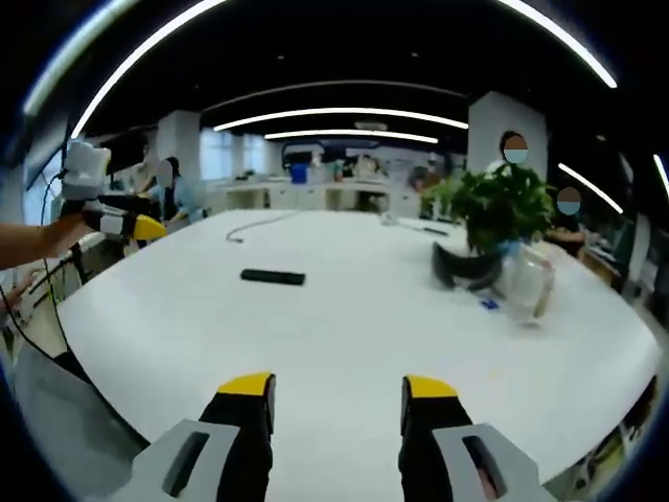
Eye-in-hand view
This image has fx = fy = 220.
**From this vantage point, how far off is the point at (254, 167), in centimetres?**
430

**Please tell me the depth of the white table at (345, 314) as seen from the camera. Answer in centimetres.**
37

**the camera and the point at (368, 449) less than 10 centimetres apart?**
No.

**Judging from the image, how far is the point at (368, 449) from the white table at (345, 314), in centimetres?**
23

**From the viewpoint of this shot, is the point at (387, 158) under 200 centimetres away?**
No.

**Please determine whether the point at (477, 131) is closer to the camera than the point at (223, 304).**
No.

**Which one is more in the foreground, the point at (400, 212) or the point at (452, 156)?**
point at (400, 212)

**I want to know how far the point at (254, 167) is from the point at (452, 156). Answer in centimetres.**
413

